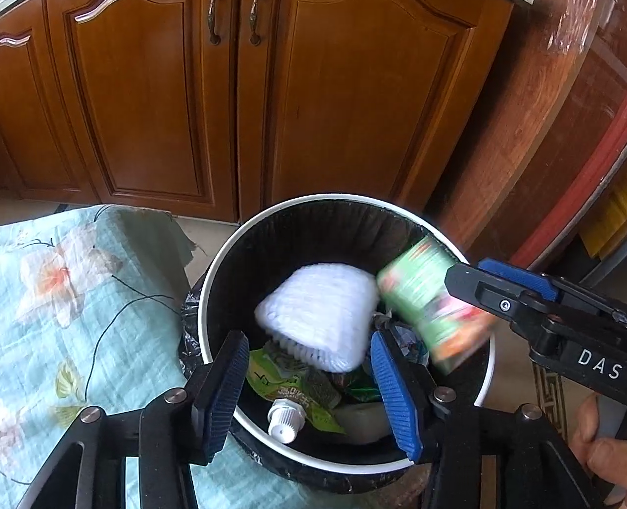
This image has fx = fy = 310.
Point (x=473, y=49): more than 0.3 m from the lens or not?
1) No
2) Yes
2) Yes
